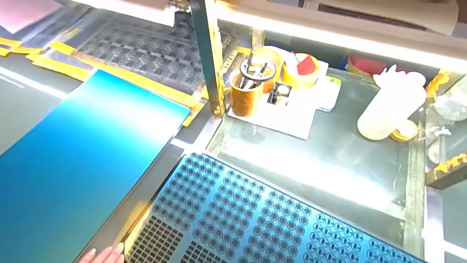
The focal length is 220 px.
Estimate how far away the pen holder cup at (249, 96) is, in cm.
55.7
